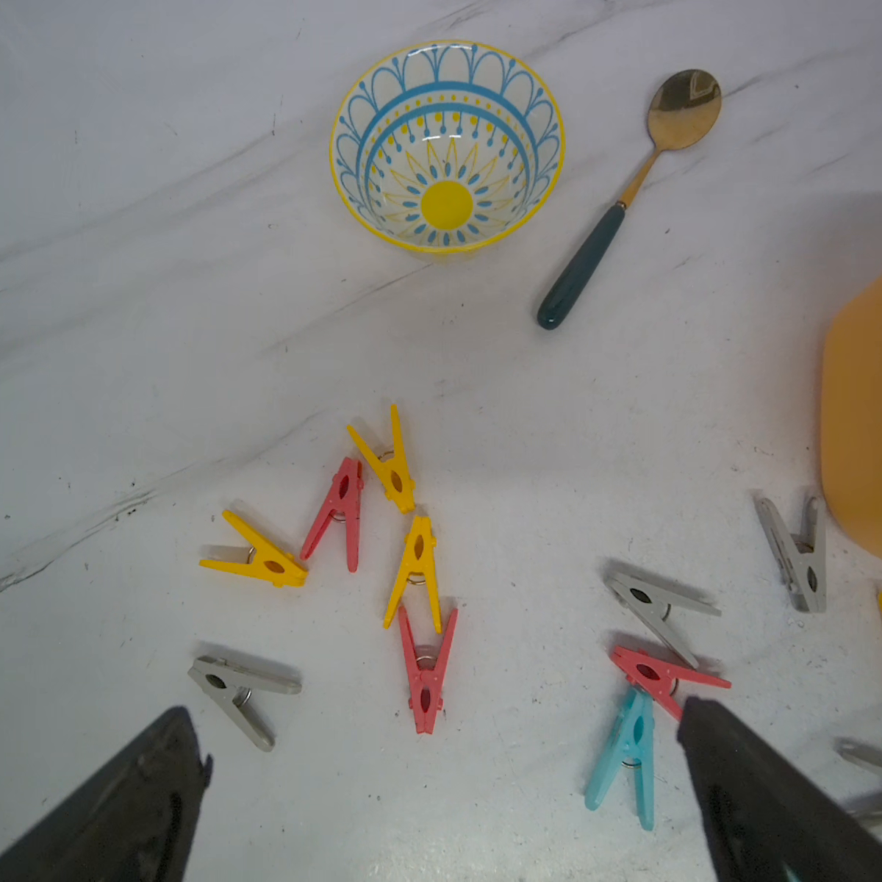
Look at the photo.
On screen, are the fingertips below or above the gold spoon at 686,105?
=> below
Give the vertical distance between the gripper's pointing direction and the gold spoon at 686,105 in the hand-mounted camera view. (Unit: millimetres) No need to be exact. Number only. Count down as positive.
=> -123
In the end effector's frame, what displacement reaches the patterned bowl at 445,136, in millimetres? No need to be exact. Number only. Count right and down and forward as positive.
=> 14, -107, 278
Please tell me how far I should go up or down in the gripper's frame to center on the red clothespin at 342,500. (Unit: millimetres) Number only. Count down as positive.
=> 55
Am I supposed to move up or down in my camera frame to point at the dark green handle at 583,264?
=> up
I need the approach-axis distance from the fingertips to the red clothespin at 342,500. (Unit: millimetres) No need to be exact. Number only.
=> 156
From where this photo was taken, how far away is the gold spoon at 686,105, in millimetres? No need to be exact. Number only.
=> 297
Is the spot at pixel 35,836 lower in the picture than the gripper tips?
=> yes
